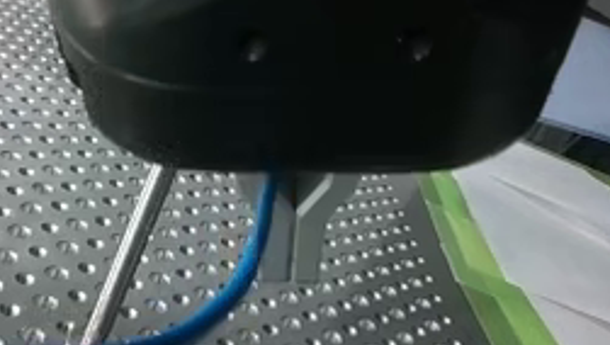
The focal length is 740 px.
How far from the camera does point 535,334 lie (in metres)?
0.418

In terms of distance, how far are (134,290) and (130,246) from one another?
6.9 cm

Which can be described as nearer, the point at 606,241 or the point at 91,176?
the point at 91,176

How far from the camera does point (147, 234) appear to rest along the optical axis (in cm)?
22.3

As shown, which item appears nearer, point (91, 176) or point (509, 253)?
point (91, 176)

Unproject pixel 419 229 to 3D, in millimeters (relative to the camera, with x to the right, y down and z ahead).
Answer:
(73, 37, 484)

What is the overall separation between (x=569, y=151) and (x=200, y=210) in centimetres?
69.7

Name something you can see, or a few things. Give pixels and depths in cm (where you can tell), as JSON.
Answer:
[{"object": "blue cable", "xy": [219, 302]}, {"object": "thin post", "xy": [125, 263], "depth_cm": 22.6}]

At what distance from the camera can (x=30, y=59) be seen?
17.93 inches

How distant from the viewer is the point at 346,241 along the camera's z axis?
1.372 ft

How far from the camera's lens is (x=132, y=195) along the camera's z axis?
356 millimetres

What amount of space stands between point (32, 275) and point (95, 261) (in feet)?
0.103

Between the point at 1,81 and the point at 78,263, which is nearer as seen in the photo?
the point at 78,263

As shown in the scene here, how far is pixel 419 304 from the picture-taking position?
0.385m

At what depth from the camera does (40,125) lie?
1.248 feet

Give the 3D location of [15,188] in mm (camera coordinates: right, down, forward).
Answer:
(-127, 7, 316)

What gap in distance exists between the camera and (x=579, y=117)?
959mm

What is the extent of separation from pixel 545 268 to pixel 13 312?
39.8 centimetres
